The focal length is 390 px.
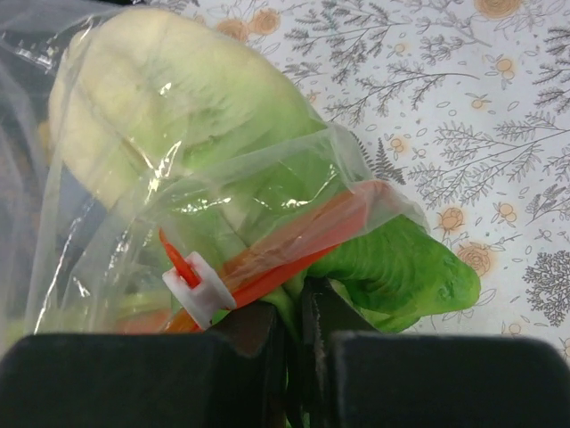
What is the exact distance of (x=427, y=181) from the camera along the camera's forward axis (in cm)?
33.7

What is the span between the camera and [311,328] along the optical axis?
0.271ft

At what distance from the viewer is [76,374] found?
0.106ft

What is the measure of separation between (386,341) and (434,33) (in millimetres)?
394

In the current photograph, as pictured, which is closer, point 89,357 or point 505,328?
point 89,357

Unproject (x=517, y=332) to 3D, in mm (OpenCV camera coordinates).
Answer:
(188, 95, 302)

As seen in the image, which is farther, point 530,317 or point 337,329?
point 530,317

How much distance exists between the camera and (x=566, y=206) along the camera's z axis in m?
0.307

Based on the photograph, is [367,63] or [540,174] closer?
[540,174]

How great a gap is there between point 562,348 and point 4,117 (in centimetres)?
60.1

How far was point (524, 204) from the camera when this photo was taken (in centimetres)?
31.5

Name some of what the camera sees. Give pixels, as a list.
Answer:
- lettuce [183,134]

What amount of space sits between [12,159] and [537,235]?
0.541 metres

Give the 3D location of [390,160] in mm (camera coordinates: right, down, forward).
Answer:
(96, -48, 348)

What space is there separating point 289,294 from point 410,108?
0.297 meters

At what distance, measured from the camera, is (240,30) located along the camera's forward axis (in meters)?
0.408

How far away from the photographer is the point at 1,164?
44.8 centimetres

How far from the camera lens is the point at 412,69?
0.357 meters
